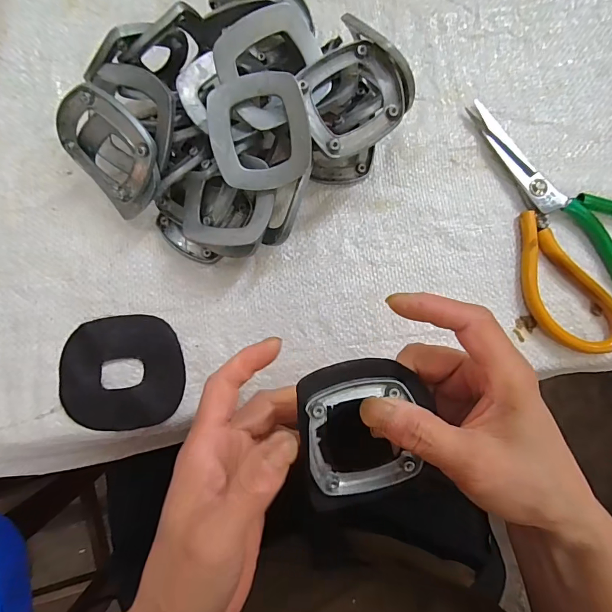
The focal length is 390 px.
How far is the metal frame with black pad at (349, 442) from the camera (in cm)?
20.1
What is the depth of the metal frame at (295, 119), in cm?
22.6
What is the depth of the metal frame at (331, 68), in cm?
23.1
